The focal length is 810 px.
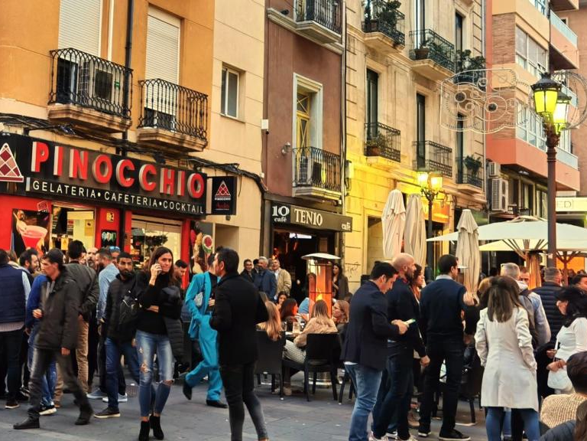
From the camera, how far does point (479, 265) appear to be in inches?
548

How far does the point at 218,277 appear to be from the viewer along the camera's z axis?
10.6m

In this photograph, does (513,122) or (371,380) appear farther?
(513,122)

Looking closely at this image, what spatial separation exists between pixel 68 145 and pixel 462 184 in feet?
58.5

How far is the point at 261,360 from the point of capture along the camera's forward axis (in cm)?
1131

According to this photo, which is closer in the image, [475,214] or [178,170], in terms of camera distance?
[178,170]

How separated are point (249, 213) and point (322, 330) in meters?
8.60

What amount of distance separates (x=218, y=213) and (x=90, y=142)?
3.95 metres

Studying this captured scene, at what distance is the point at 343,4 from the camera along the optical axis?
22.9m

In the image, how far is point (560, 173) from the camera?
3805 cm

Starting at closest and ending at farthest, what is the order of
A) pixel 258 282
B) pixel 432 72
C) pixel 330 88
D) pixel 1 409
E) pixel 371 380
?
pixel 371 380
pixel 1 409
pixel 258 282
pixel 330 88
pixel 432 72

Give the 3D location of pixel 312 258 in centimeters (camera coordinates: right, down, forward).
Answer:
(45, 91, 1949)

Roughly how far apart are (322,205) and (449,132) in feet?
30.9

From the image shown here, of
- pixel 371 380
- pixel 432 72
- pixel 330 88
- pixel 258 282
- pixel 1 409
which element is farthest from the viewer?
pixel 432 72

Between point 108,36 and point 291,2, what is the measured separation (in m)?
6.89

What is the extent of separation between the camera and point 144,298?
8252 millimetres

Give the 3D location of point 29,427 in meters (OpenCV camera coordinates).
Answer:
(-2.75, 2.15, 8.40)

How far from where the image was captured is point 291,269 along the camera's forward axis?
22500mm

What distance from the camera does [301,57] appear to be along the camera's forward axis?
858 inches

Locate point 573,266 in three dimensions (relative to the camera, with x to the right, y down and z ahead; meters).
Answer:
(14.61, 2.41, 42.24)

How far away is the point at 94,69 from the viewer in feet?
50.0

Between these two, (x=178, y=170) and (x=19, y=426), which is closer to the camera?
(x=19, y=426)

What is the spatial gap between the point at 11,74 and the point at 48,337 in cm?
694
